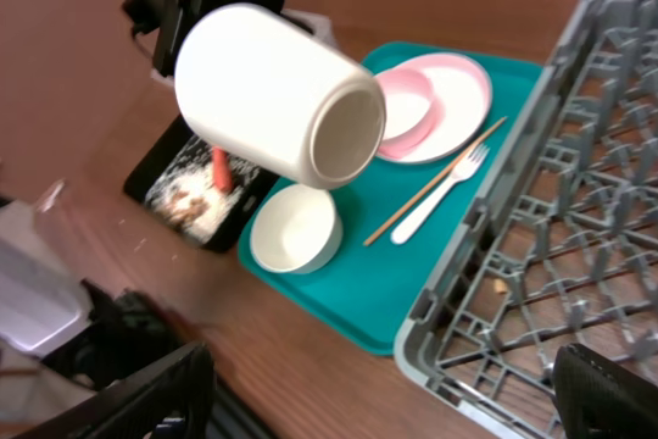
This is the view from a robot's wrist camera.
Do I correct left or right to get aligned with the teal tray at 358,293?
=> left
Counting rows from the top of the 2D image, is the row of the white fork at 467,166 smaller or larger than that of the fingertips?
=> smaller
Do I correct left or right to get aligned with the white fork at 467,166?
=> right
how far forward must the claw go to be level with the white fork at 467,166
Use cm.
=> approximately 39.8 centimetres
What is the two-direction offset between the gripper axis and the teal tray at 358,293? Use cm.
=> left 3.2 centimetres, down 20.5 centimetres
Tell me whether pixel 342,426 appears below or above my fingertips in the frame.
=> below
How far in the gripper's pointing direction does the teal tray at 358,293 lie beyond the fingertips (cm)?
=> approximately 31.7 centimetres
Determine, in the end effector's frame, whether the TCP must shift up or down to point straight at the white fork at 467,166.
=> down
